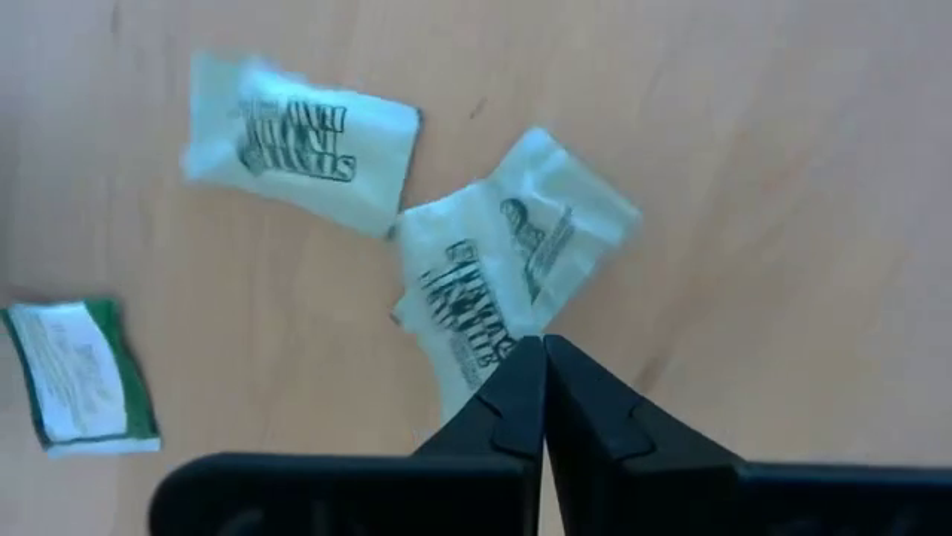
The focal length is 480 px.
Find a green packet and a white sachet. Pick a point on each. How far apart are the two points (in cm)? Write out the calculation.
Green packet: pixel (91, 407), depth ~ 15.8 cm
White sachet: pixel (299, 142), depth ~ 12.7 cm
Offset in the image plane ~ 11.3 cm
Depth offset = 15.8 - 12.7 = 3.1 cm
Distance = sqrt(offset in the image plane**2 + depth offset**2) = sqrt(11.3**2 + 3.1**2) = 11.7 cm
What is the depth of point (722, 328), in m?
0.12
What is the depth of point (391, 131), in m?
0.12
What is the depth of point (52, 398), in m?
0.16
